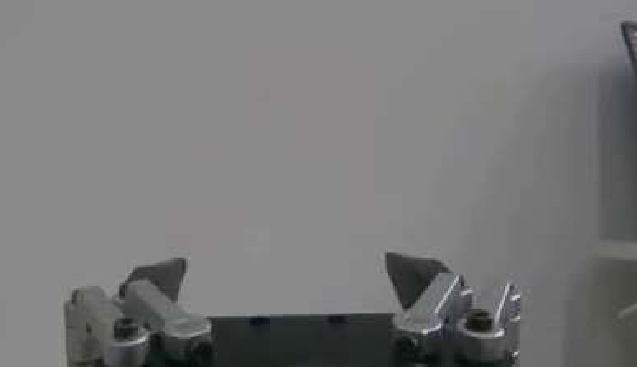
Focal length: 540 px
> Compare point (565, 201) with point (334, 148): which one is closer to the camera? Reply in plain English.
That would be point (334, 148).
> At what distance from the camera does point (330, 163) appear? No need to be exact. Reply in plain English.
Estimated at 24 in.
> In this image, is point (578, 298) over 13 in away from the camera? Reply YES or NO.
YES.
> Estimate depth: point (265, 178). No need to be exact. Reply in plain English.
23 in.
> I'd like to know the distance between point (305, 9) and point (565, 201). No need to be exact. Reply in plain English.
It's about 16 in.
> How far away from the viewer does point (445, 224) sit? No need to be exact. Reply in plain English.
26 in.
